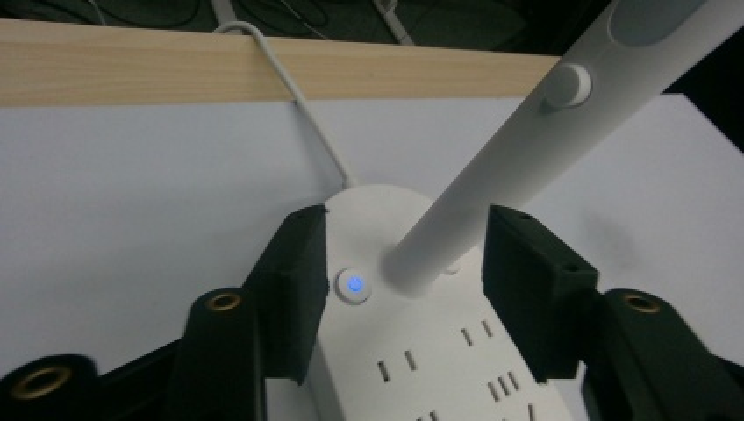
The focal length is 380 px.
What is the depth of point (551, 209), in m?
0.290
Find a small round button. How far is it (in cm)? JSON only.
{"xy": [351, 285], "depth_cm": 15.9}
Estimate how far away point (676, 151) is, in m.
0.425
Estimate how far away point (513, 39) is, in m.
1.976
